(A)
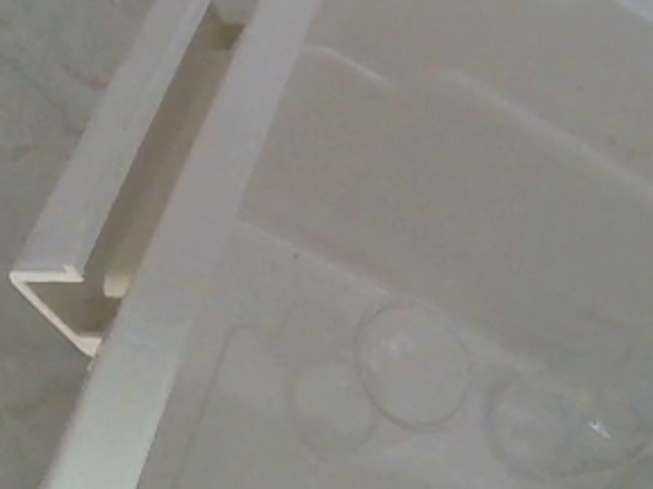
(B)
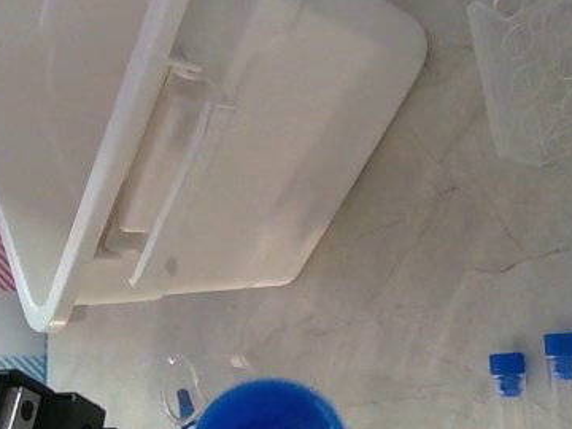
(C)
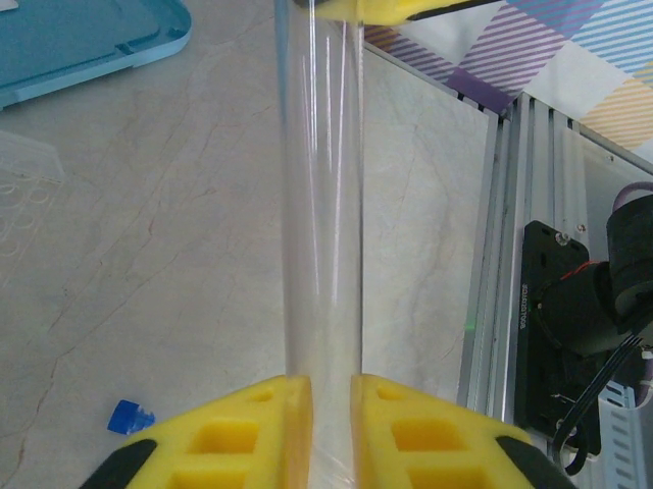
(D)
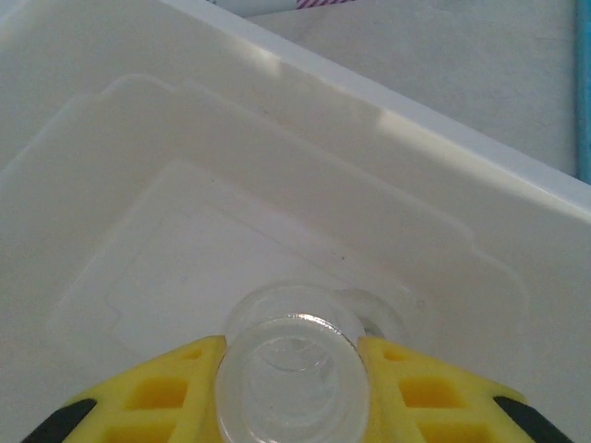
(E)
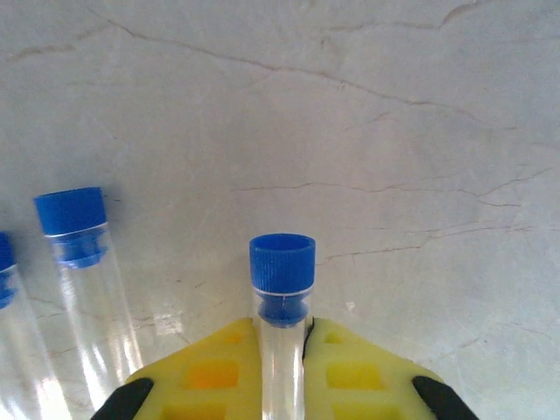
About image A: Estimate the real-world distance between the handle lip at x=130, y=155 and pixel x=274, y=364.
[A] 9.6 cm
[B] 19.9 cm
B
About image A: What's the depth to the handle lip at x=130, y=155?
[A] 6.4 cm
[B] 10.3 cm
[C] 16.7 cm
C
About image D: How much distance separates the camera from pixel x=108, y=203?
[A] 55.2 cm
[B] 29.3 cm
B
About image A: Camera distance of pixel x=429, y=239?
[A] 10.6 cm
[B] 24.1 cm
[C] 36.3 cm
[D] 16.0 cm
C
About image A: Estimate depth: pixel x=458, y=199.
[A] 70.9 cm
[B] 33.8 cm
B
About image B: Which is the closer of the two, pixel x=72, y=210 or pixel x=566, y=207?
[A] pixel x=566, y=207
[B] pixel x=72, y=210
A
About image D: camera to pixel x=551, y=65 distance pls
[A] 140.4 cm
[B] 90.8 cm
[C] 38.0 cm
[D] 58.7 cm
C
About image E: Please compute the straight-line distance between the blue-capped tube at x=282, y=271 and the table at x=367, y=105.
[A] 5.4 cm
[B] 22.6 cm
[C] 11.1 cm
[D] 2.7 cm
A
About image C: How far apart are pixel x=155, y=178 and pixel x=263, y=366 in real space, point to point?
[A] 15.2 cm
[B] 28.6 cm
A
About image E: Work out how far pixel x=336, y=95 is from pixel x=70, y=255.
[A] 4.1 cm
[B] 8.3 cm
B
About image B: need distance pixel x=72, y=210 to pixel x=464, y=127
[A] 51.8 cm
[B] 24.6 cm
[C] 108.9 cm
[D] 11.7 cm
B
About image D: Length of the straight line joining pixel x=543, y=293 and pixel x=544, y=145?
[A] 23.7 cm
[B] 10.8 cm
A
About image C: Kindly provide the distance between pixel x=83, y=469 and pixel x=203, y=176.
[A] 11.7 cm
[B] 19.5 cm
B
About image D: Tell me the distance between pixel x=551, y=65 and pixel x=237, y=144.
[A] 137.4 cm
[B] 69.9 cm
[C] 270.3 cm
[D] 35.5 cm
D
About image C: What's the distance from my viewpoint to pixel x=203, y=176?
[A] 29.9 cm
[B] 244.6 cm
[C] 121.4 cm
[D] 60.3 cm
A
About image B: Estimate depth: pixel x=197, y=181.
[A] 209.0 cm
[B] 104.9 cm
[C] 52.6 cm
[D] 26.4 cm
D
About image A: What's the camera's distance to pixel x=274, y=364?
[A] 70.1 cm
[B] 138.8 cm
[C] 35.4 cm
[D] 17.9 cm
C
